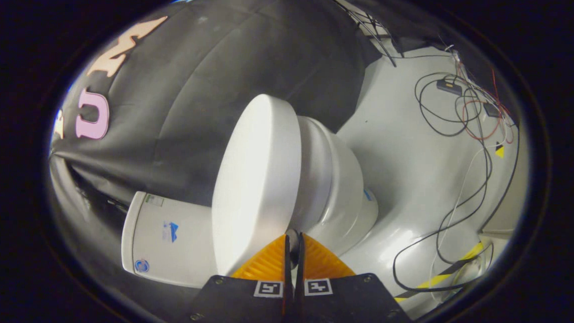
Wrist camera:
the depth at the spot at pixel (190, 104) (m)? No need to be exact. 0.49 meters
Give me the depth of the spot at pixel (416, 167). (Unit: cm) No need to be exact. 37 centimeters
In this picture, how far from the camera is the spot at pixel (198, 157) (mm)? 644 millimeters
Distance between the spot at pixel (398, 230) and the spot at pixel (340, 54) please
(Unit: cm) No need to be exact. 74 centimeters
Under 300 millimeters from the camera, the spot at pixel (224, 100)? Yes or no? No
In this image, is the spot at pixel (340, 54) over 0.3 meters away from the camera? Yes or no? Yes
